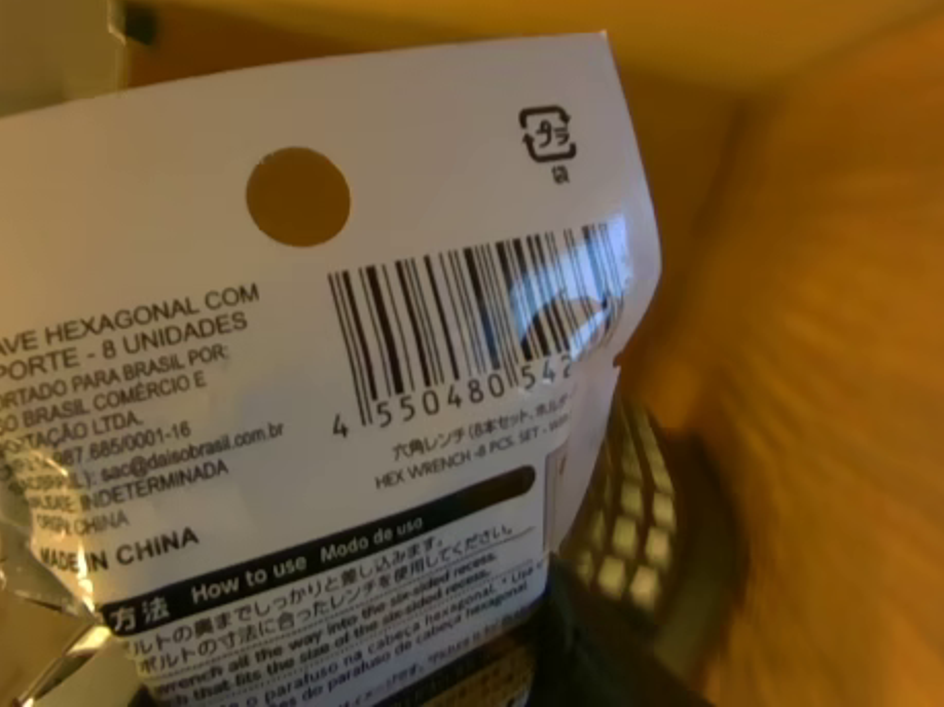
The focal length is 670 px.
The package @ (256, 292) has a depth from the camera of 6.2 cm.
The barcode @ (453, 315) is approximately 1.4 cm in width.
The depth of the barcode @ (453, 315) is 6.6 cm.
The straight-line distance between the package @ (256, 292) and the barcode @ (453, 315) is 1.9 cm.
